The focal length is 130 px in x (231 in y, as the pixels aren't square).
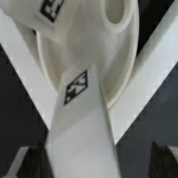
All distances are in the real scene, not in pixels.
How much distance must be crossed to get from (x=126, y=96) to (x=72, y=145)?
7.5cm

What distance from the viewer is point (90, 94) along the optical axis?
8.1 centimetres

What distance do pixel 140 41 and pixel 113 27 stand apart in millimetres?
43

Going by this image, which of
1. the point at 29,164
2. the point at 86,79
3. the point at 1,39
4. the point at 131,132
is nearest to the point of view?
the point at 29,164

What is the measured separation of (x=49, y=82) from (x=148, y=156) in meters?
0.14

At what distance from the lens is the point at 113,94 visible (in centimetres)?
13.5

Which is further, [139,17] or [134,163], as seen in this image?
[134,163]

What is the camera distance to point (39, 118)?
0.17 metres

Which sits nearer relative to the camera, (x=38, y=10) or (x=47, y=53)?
(x=38, y=10)

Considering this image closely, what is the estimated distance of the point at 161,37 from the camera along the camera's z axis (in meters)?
0.12

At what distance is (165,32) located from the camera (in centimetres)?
11.9

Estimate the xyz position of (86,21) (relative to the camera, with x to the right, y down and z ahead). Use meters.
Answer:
(-0.004, -0.042, 0.142)

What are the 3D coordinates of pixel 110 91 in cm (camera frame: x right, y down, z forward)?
(2.3, 0.3, 14.3)

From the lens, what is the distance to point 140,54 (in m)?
0.14

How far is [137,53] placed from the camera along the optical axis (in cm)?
14.9

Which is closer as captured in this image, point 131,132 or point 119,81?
point 119,81

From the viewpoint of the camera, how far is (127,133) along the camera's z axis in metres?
0.17

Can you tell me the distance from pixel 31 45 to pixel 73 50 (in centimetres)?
4.5

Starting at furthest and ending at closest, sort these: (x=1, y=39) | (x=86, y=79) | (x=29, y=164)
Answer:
1. (x=1, y=39)
2. (x=86, y=79)
3. (x=29, y=164)

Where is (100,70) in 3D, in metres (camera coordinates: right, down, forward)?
(0.012, -0.011, 0.148)

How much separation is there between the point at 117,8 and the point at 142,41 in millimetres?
37

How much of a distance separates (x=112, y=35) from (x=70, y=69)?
0.05 metres

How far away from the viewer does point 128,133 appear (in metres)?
0.17
